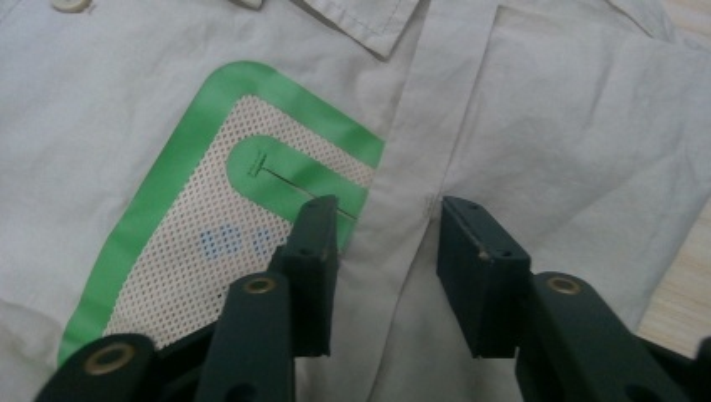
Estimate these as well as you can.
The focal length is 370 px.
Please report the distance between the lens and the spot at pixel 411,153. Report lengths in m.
0.097 m
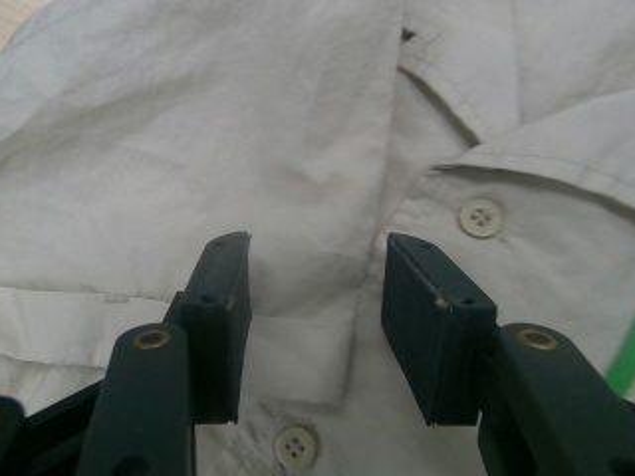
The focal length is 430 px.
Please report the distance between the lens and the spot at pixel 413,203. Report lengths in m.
0.103 m
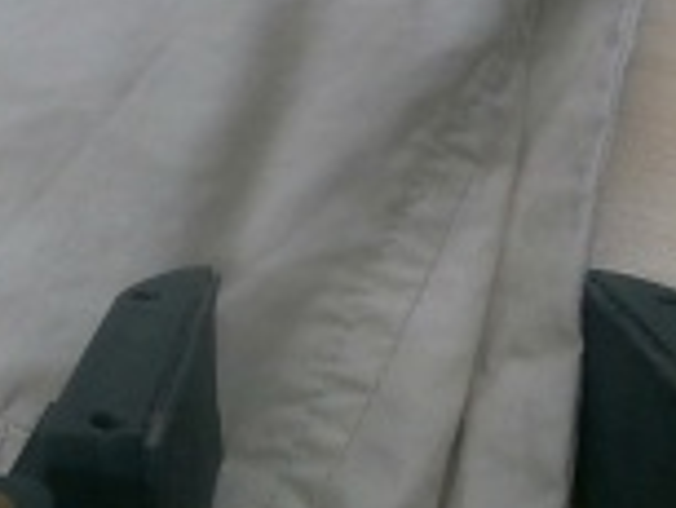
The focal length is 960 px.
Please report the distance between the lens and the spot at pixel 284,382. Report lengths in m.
0.094 m
